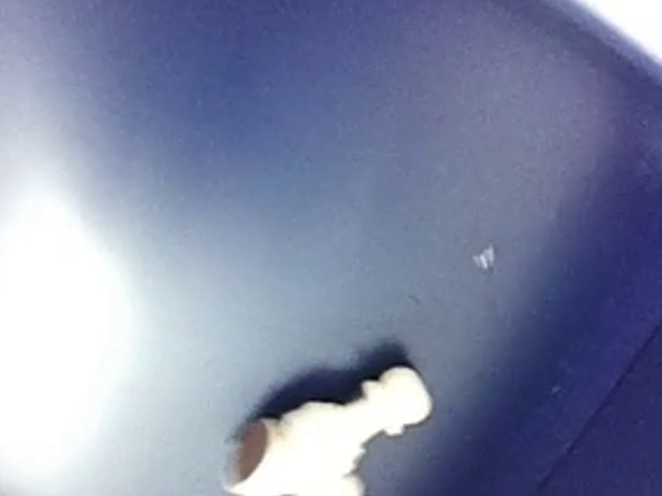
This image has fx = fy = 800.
(1) What is the distance between pixel (82,317) and pixel (506,310), measured point to point, in millimetres?
Solution: 84
(2) Ranking pixel (82,317) and pixel (15,26) by distance from the camera, which comes out farther?
Solution: pixel (82,317)
(3) Which one is less deep in the scene, pixel (630,143) or pixel (57,73)?
Solution: pixel (57,73)
(4) How far away from the viewer does pixel (504,231) sit, in millimetres?
Solution: 153
(5) Guess how far pixel (506,310) is from the lens. Use millimetres.
Solution: 160
